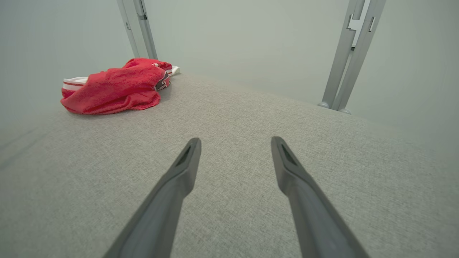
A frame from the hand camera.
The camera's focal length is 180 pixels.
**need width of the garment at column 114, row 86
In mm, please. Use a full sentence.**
The estimated width of the garment at column 114, row 86 is 75 mm.

